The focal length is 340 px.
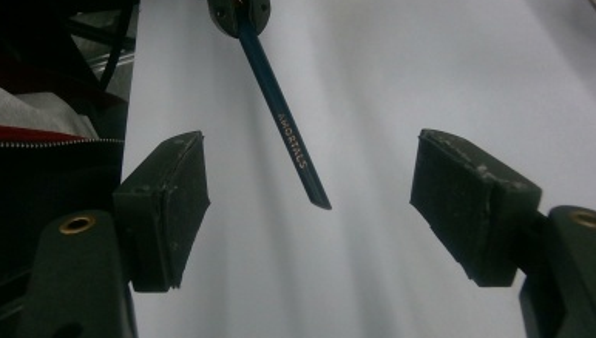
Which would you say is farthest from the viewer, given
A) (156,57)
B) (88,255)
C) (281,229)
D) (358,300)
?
(156,57)

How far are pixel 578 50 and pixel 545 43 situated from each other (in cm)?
1.6

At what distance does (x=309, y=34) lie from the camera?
0.796 feet

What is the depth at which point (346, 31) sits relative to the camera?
0.237 m

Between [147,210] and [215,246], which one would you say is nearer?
[147,210]

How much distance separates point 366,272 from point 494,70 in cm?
14.2

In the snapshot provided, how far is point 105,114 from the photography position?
0.312m

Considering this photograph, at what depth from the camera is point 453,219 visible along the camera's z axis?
8.6 centimetres

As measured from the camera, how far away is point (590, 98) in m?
0.183

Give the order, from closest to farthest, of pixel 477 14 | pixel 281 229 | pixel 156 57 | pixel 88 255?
pixel 88 255, pixel 281 229, pixel 477 14, pixel 156 57

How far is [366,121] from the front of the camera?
0.664 ft

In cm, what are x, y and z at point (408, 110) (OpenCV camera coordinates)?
(6.5, -3.5, 20.1)

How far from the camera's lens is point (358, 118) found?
0.671 feet

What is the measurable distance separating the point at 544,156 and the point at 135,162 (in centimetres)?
23.9

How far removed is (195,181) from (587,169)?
186 mm

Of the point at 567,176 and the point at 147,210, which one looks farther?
the point at 567,176

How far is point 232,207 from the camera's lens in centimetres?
19.4

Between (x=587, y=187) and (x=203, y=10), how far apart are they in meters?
0.288

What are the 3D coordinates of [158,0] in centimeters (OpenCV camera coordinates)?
(-12.9, -15.6, 30.2)

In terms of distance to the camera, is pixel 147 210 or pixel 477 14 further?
pixel 477 14

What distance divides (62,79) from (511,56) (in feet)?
1.446

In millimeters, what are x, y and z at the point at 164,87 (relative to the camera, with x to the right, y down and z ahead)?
(-101, -62, 249)

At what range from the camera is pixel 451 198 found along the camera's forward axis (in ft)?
0.282
